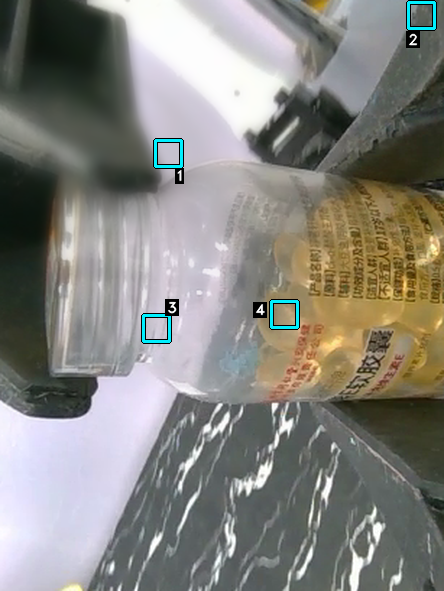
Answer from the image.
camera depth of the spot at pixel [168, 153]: 792 millimetres
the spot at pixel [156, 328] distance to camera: 102 millimetres
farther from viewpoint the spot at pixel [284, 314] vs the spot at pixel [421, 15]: the spot at pixel [284, 314]
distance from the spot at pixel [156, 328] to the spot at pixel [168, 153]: 723 millimetres
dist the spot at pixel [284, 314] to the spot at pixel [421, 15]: 52 millimetres
